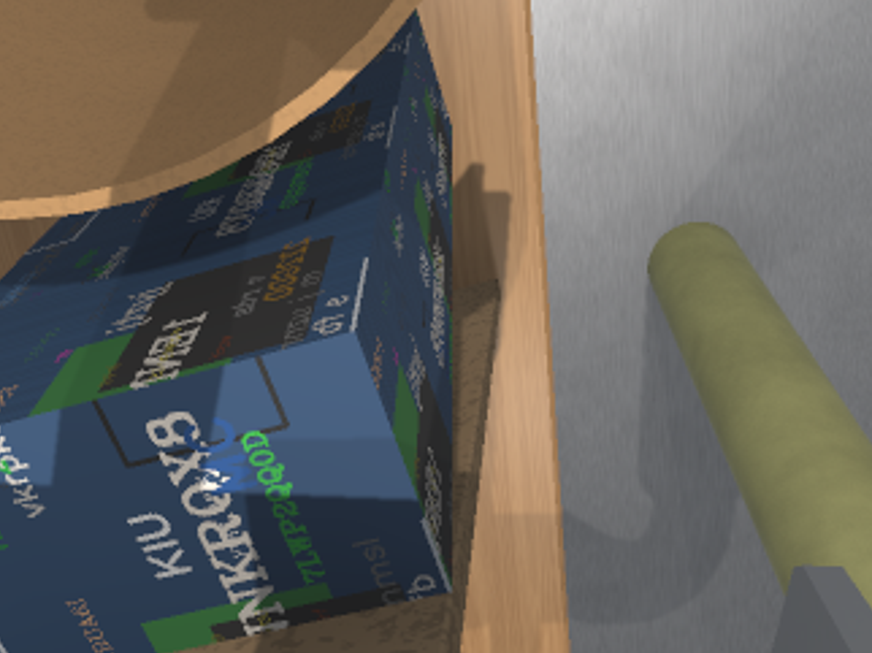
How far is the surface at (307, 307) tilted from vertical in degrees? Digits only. 0
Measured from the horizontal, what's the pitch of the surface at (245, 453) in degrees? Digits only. 0
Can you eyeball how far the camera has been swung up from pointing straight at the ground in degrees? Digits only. 27
